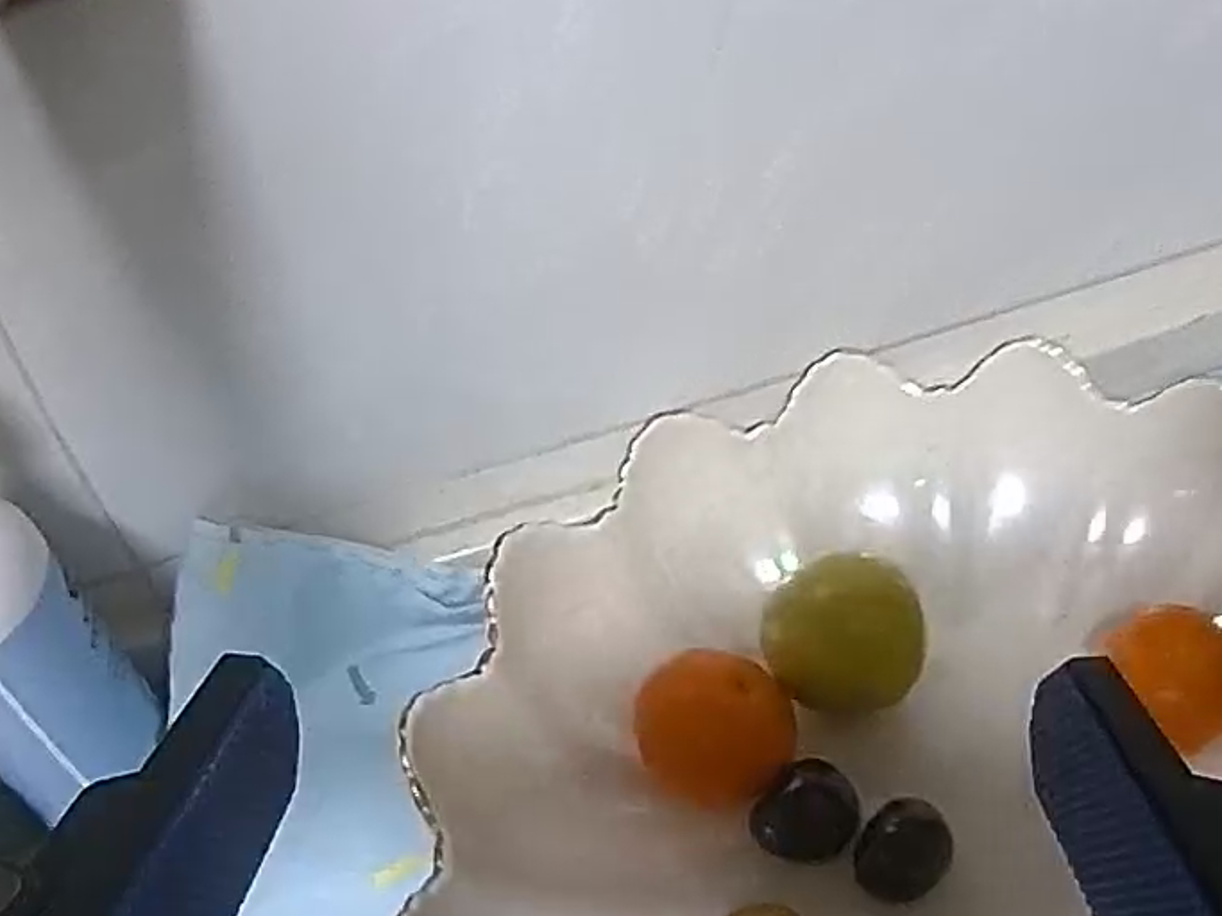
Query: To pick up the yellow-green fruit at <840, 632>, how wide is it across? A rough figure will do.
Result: From the image, the width of the yellow-green fruit at <840, 632> is estimated at 2in.
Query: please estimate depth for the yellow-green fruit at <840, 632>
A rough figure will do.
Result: The yellow-green fruit at <840, 632> has a depth from the camera of 12in.
